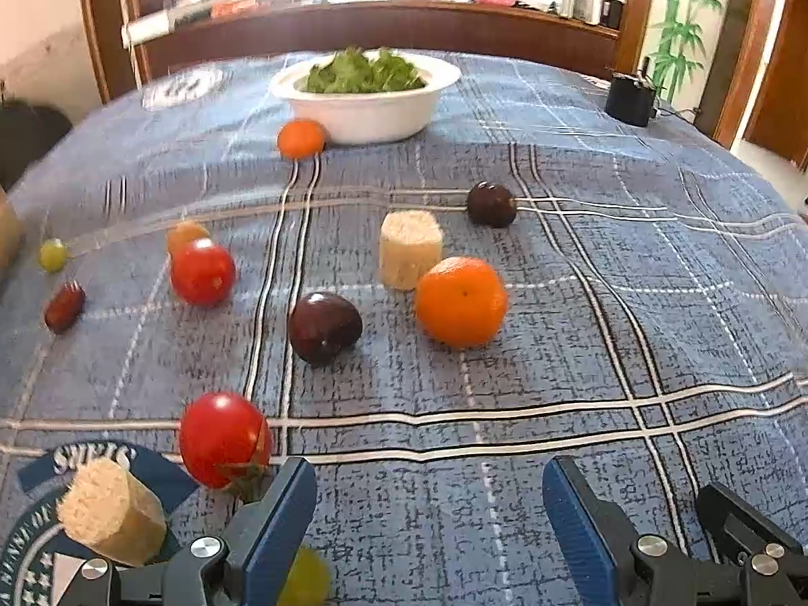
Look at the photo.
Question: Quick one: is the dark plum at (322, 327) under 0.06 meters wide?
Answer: yes

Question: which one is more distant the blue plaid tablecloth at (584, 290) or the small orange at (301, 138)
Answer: small orange

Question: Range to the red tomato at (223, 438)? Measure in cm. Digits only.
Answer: 12.4

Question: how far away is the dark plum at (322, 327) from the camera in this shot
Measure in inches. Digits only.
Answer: 6.4

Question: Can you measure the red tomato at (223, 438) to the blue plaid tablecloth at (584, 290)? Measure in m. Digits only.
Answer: 0.182

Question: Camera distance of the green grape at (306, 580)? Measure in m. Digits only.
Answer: 0.108

